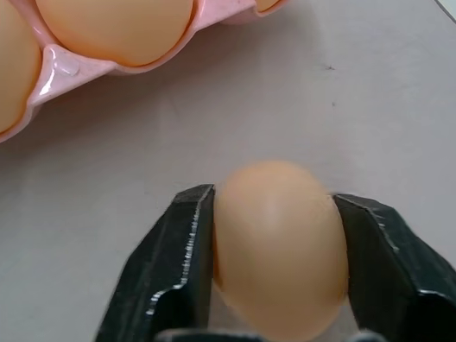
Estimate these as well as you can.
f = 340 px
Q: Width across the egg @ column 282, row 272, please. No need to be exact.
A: 3 cm
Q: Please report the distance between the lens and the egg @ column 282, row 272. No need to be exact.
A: 8 cm
